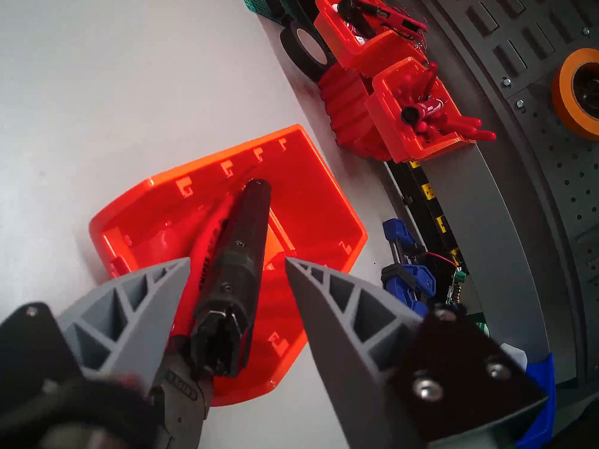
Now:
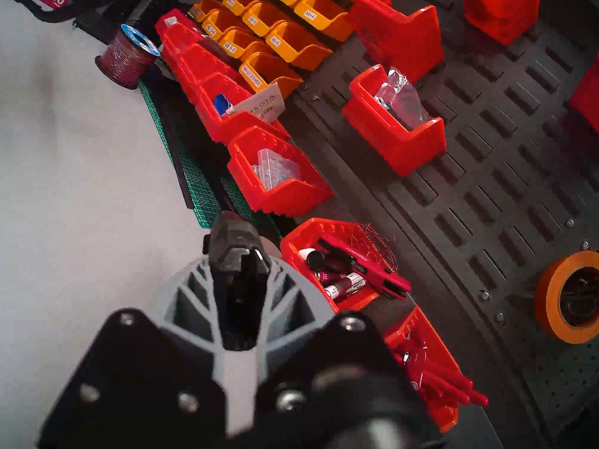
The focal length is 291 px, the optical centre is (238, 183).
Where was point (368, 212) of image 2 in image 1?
[407, 8]
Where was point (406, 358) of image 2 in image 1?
[419, 97]
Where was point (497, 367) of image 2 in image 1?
[515, 155]
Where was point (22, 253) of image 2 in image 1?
out of view
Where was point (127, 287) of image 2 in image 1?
[187, 17]
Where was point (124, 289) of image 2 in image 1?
[185, 17]
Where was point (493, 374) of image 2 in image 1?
[511, 162]
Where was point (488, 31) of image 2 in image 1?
out of view
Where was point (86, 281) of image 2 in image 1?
[157, 3]
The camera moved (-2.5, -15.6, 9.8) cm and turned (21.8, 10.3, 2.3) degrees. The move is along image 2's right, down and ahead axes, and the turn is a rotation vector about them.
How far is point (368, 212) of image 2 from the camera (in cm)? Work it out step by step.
Same point in image 1: (407, 8)
Lens distortion: too large to triangulate
Depth by eye: about 45.6 cm
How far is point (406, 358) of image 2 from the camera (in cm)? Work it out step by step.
Same point in image 1: (419, 97)
Lens distortion: too large to triangulate
Depth by eye: about 26.9 cm
